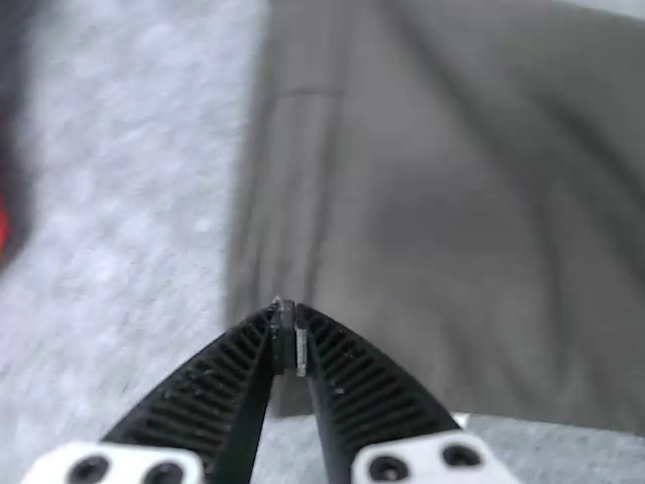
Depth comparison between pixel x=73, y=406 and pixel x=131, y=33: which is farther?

pixel x=73, y=406

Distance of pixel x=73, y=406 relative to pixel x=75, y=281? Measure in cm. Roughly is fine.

about 5 cm

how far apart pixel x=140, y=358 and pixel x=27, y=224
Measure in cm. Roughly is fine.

about 7 cm

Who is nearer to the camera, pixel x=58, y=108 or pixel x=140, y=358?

pixel x=58, y=108

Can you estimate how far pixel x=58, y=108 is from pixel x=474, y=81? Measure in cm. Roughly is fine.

about 15 cm

